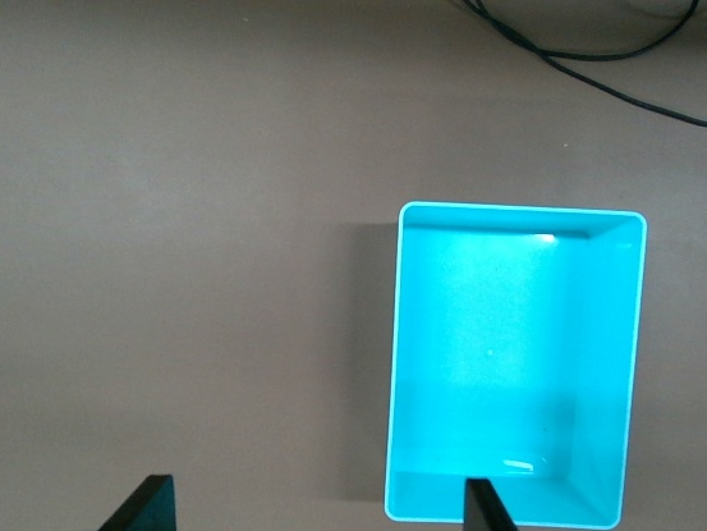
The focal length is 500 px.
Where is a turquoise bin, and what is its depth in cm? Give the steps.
Position in the image: (604, 371)
Edge pixels: (392, 360), (634, 372)
Size in pixels = √((634 - 392)² + (372 - 360)²) = 242 px
True size ≈ 25.3 cm
Depth = focal length · true size / size in pixels = 500 · 25.3 / 242 = 52.3 cm
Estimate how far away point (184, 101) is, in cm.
57.0
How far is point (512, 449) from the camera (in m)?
0.594
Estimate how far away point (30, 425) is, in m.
0.603
